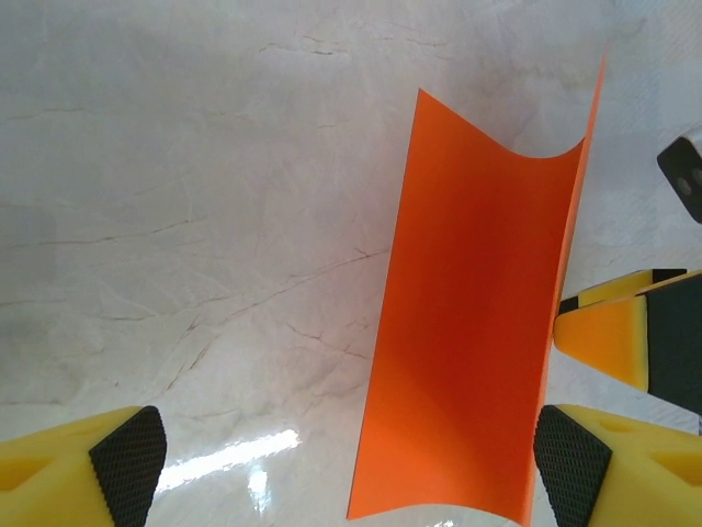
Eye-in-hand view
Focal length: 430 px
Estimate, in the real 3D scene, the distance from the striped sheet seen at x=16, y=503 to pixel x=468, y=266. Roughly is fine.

I can't see the striped sheet here.

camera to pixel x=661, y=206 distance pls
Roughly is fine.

Depth: 43 centimeters.

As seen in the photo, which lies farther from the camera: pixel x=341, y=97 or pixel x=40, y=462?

Farther: pixel x=341, y=97

